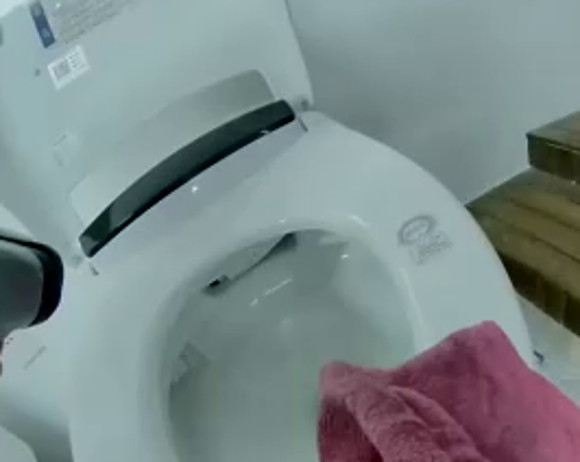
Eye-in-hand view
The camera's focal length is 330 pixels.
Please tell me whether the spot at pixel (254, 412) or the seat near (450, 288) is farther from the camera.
the spot at pixel (254, 412)

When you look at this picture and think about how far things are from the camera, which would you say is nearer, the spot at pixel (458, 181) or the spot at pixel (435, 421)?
the spot at pixel (435, 421)

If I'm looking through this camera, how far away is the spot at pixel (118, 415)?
approx. 238 millimeters

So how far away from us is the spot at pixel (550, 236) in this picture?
approx. 585 millimeters

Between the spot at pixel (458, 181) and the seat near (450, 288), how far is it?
approx. 751 millimeters

